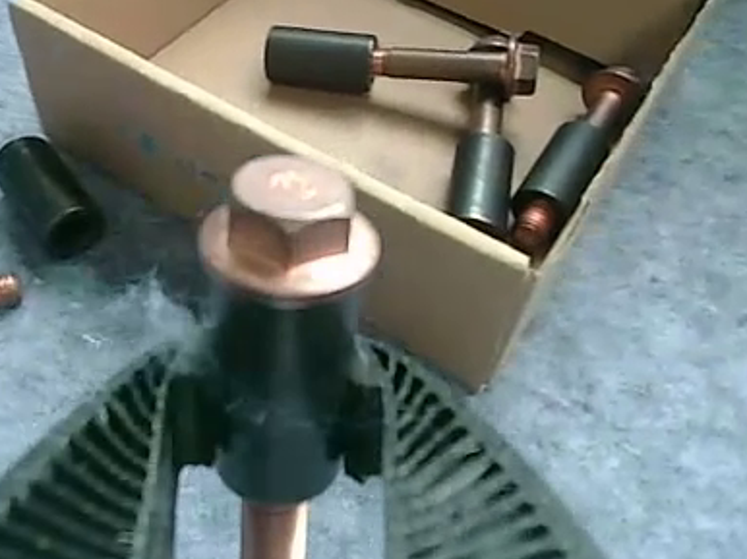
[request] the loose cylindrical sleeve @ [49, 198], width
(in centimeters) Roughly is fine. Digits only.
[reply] 2
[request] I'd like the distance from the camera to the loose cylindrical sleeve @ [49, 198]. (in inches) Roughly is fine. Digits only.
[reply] 9
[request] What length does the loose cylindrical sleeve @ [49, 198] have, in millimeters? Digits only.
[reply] 38
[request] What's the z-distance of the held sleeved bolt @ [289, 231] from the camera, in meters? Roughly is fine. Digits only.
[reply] 0.10
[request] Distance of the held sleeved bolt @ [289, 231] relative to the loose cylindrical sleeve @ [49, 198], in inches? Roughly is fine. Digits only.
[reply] 6
